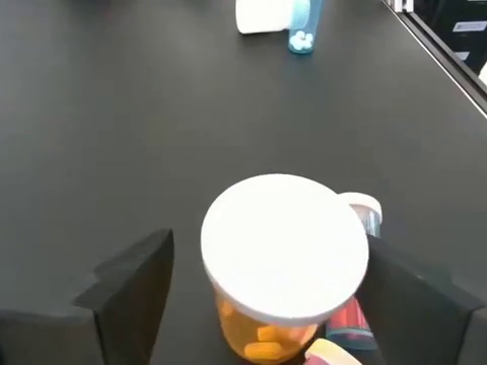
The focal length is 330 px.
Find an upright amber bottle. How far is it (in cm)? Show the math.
Pixel: (285, 268)
Edges: (213, 202), (330, 314)
Apparent size = √((330 − 213)² + (314 − 202)²) = 162 px
Physical size ≈ 4.2 cm
Distance = focal length × physical size ÷ apparent size = 330 × 4.2 ÷ 162 = 8.6 cm
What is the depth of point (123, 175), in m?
0.192
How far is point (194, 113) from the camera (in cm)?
22.8
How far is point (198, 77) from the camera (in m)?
0.256
